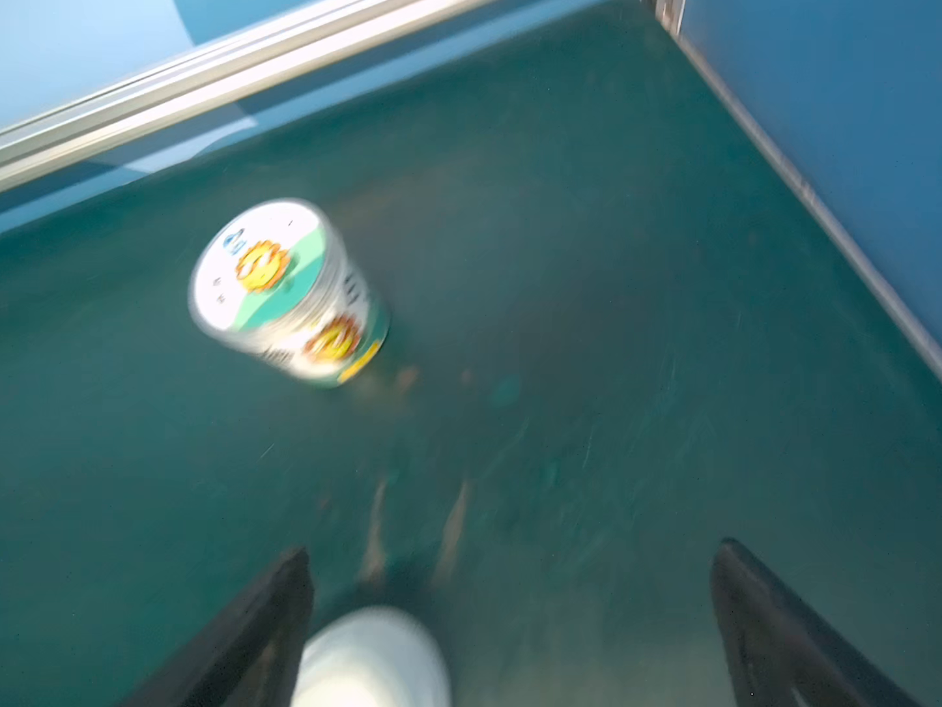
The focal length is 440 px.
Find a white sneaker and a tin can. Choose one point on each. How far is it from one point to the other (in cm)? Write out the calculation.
White sneaker: at (374, 688), depth ≈ 22.6 cm
Tin can: at (283, 300), depth ≈ 23.4 cm
Offset in the image plane ≈ 19.4 cm
Depth offset = 23.4 - 22.6 = 0.8 cm
Distance = √(offset in the image plane² + depth offset²) = √(19.4² + 0.8²) = 19.4 cm
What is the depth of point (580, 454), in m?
0.260
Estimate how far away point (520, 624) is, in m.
0.230
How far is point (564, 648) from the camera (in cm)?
22.3
